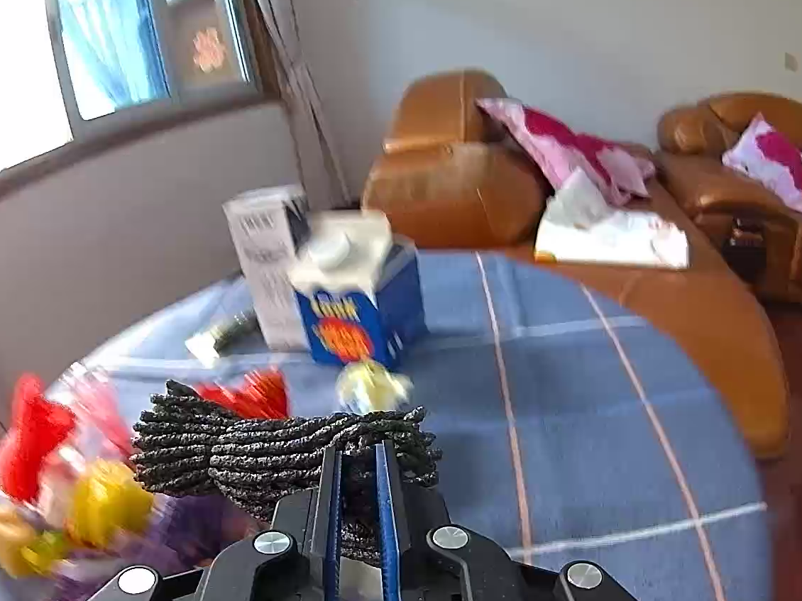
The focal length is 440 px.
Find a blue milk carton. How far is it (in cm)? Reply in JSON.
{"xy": [355, 280], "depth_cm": 29.2}
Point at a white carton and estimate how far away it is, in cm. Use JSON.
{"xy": [265, 220], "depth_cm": 31.9}
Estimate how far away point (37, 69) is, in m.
1.000
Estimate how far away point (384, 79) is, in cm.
217.8
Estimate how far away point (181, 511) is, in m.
0.182
